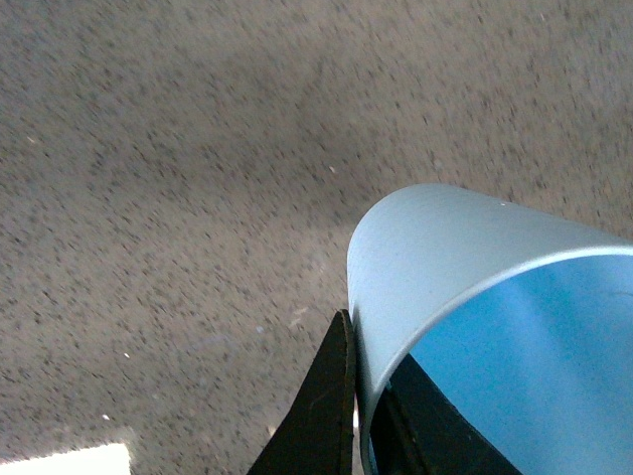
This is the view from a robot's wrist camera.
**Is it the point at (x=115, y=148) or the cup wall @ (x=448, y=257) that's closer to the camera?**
The cup wall @ (x=448, y=257).

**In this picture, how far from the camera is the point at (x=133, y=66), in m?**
0.206 m.

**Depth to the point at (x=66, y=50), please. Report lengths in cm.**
20.2 cm.

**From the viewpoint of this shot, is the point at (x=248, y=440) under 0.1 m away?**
No.

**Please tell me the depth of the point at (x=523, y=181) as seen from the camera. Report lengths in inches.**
8.9 in.

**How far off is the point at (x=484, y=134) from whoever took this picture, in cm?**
22.4 cm.

